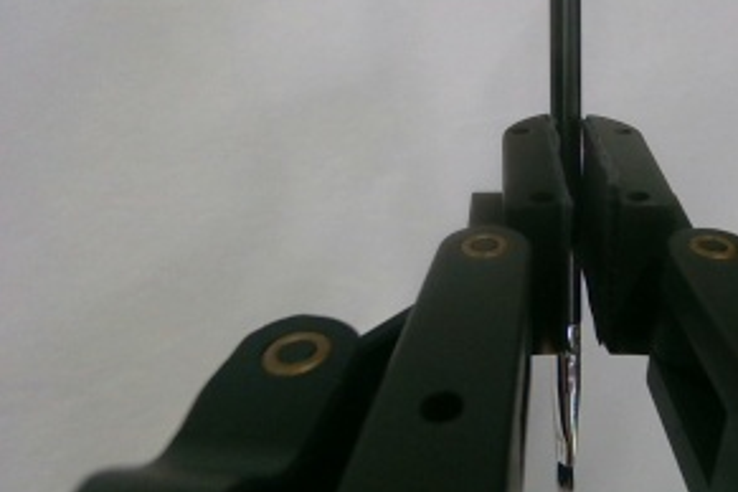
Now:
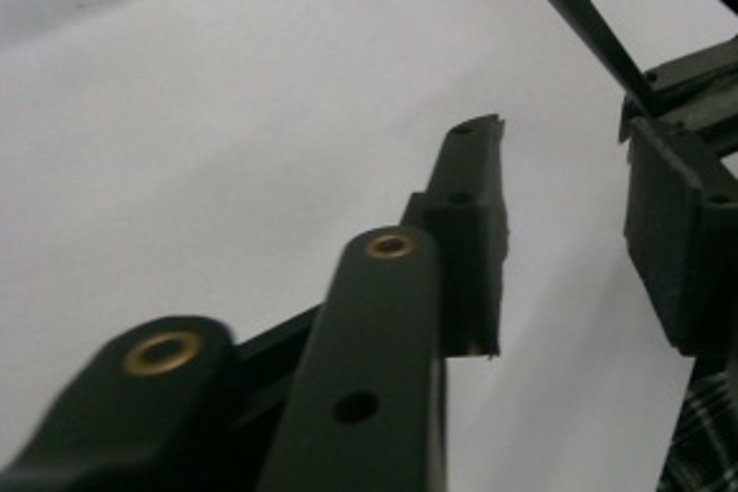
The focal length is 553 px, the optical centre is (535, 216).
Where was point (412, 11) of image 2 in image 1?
out of view
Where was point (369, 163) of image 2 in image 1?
out of view
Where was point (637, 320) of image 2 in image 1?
out of view
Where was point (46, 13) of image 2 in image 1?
out of view
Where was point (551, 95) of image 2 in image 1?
out of view
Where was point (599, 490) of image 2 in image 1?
out of view
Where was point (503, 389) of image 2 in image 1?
[734, 83]
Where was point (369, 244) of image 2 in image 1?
on the gripper
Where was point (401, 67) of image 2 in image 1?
out of view
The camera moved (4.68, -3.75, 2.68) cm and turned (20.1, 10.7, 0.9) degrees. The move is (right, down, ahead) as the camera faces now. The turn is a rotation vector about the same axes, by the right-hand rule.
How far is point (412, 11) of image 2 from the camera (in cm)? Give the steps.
In image 1: out of view, so can't triangulate
Estimated depth ~ 27.7 cm
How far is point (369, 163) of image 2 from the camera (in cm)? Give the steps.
In image 1: out of view, so can't triangulate
Estimated depth ~ 22.1 cm
